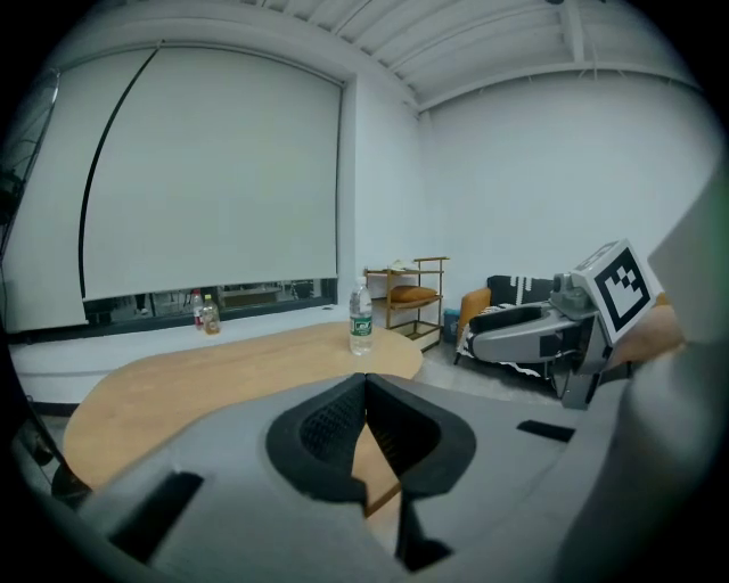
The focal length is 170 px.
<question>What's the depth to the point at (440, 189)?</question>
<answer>1698 mm</answer>
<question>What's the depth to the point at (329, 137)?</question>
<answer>1155 mm</answer>
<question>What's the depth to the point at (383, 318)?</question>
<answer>1449 mm</answer>
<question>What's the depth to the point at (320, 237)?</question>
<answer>1247 mm</answer>
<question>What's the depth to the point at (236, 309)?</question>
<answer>1051 mm</answer>
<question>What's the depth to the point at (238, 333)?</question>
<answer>790 mm</answer>
